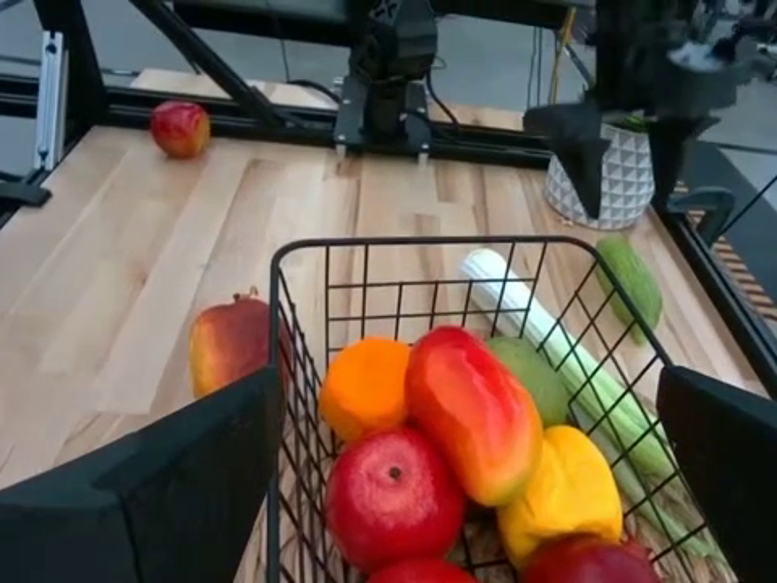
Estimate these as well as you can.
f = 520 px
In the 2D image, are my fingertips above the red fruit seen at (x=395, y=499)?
Yes
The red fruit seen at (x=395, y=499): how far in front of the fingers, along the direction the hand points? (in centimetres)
~12.0cm
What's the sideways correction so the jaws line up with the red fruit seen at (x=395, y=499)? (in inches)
Left: 1.1in
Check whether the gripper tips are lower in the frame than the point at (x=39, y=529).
No
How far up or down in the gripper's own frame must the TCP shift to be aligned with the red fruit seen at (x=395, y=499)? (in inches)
Down: 5.4in
